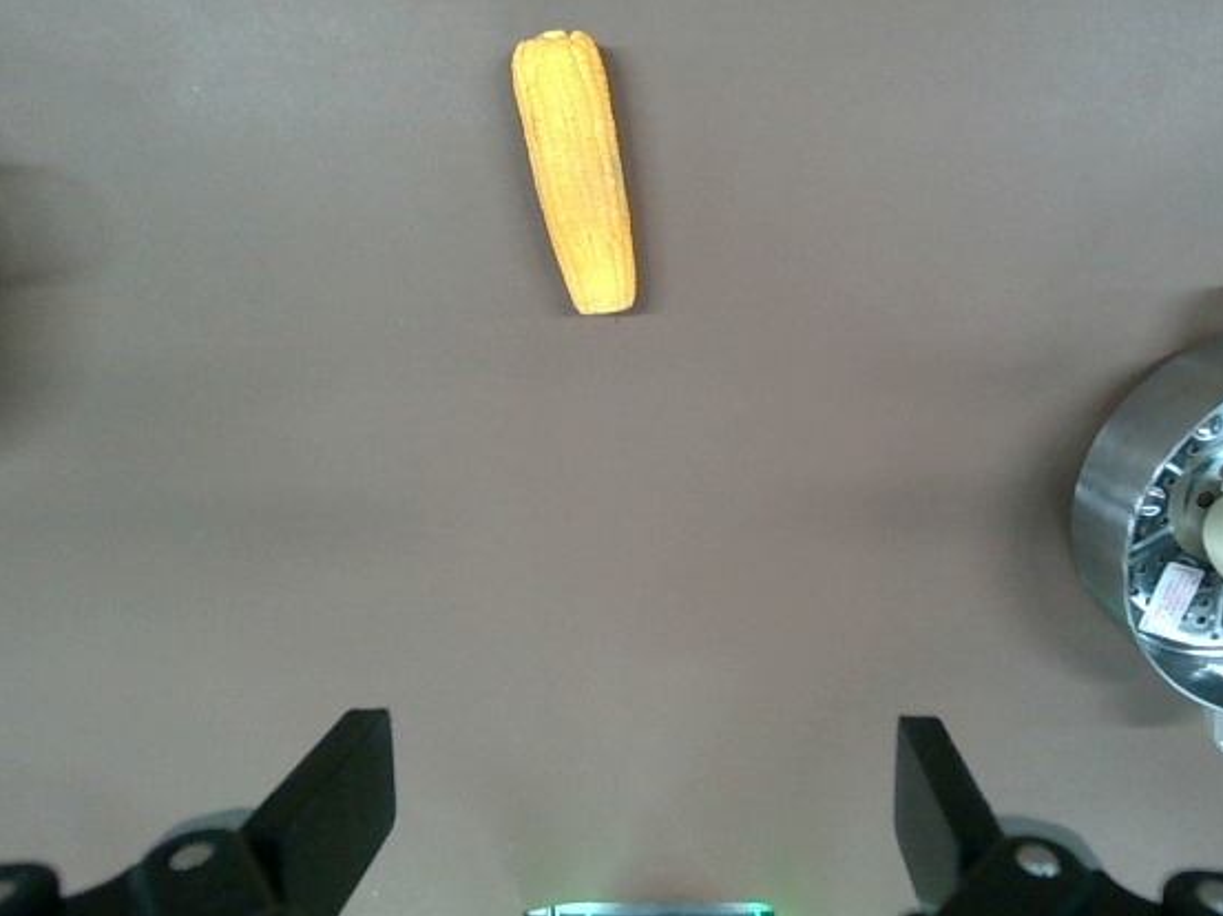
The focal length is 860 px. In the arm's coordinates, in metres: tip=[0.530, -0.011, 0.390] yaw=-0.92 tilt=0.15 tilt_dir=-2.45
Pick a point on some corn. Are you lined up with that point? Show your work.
Corn: pixel (558, 71)
Going straight down, the gripper lands at: (681, 357)
Gap right in the image ≈ -0.061 m
Gap up in the image ≈ 0.164 m
Image right, in the arm's axes = (cos(yaw), sin(yaw)) = (cos(-0.92), sin(-0.92)) = (0.606, -0.796)
Image up, in the arm's axes = (-sin(yaw), cos(yaw)) = (0.796, 0.606)
Move = gap right · image right + gap up · image up = -0.061 · (0.606, -0.796) + 0.164 · (0.796, 0.606) = (0.094, 0.148) m
Target = tip + move = (0.530, -0.011) + (0.094, 0.148) = (0.624, 0.137) m
Distance to move = √(0.094² + 0.148²) = 0.175 m
Lined up (within 0.02 m)? 0.175 ≥ 0.02, so no
